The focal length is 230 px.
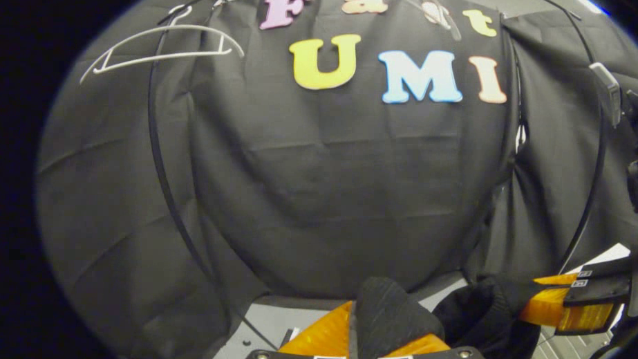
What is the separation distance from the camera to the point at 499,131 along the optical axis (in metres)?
0.750

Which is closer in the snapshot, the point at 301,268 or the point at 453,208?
the point at 453,208

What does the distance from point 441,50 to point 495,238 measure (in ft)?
3.471

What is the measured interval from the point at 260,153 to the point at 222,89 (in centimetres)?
39.3

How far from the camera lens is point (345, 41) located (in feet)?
2.797

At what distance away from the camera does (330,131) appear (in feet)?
2.957

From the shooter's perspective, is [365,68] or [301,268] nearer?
[365,68]

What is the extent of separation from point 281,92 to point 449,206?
3.099 ft

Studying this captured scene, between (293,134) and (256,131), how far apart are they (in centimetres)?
16.6

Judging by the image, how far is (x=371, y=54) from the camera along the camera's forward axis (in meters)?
0.848

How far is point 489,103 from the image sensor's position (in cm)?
73.7

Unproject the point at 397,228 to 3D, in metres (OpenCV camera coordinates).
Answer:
(0.341, 0.246, 0.901)

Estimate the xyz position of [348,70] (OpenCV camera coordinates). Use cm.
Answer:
(10.5, -55.4, 87.1)

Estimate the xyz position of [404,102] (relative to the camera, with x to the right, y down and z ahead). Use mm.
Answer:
(344, -379, 832)

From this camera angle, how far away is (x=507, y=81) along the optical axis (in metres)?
0.686

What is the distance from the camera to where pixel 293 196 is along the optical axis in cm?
95.4

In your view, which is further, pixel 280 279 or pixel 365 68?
pixel 280 279

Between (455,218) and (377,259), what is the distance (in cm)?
42.8

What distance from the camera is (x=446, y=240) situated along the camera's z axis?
2.813 ft

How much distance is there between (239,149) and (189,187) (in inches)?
12.32

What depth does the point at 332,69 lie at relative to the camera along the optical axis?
89.5cm
